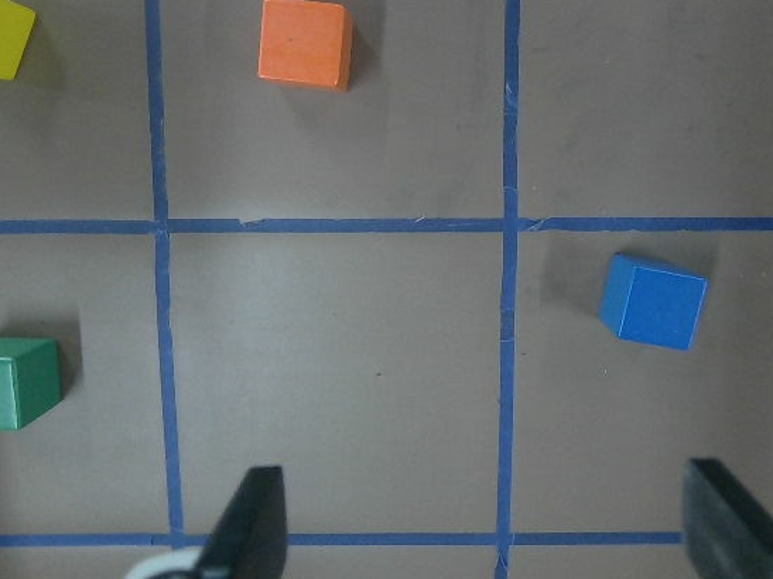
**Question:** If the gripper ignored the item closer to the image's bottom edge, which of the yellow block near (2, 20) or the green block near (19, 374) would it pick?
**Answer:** the yellow block

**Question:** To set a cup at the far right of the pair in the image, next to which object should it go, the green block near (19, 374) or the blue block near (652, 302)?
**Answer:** the blue block

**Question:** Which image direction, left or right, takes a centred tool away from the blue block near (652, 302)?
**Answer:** left

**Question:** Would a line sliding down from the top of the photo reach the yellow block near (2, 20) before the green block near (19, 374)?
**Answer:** yes

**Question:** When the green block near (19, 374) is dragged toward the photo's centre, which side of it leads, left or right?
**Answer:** right

